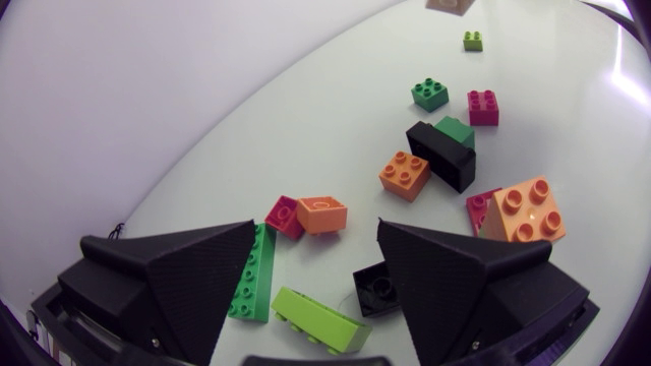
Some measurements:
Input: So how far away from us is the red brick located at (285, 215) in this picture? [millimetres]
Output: 209
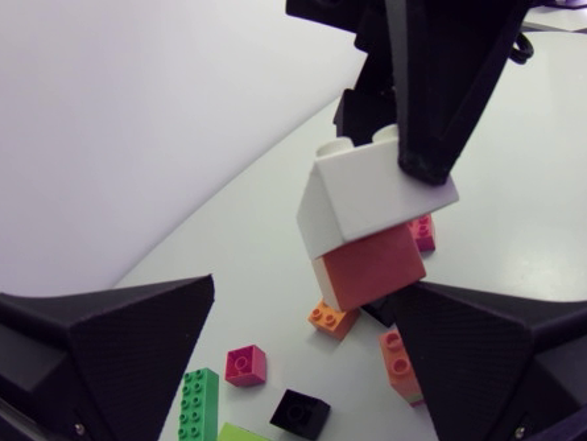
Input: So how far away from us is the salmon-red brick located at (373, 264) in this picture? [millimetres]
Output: 83
